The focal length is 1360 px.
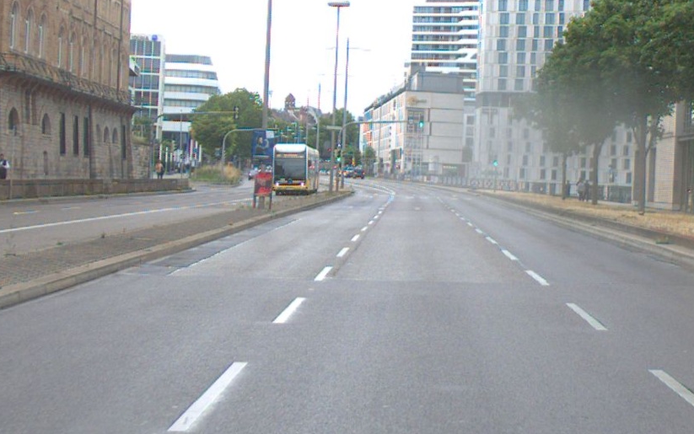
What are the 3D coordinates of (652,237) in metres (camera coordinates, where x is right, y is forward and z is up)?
(7.10, 31.32, -0.46)

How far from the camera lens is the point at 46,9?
245ft

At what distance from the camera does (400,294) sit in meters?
17.9

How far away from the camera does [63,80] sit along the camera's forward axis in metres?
81.0

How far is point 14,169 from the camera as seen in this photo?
6877 centimetres

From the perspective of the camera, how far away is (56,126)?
76630mm

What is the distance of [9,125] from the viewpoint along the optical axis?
67.9 m

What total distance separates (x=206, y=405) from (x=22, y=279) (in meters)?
9.08

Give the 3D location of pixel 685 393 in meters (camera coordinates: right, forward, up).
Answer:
(2.42, 9.67, -1.21)

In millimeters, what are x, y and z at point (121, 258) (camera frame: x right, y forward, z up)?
(-3598, 22078, -626)

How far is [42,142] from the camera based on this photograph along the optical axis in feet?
243

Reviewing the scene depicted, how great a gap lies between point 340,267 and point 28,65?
171 feet

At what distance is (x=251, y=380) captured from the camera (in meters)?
10.2

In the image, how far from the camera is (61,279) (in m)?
18.0
